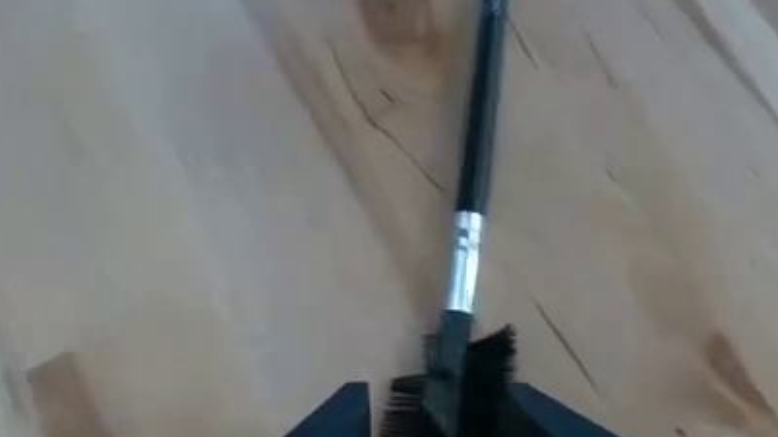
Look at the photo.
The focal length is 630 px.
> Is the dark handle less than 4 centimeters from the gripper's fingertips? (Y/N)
N
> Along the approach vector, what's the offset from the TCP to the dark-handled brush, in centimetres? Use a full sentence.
The along-axis distance from the fingertips to the dark-handled brush works out to 0.8 centimeters.
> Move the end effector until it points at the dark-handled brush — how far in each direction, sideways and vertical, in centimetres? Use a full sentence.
Aiming the tool tip at the dark-handled brush without moving forward requires 0.0 centimeters to the left and 0.9 centimeters down.
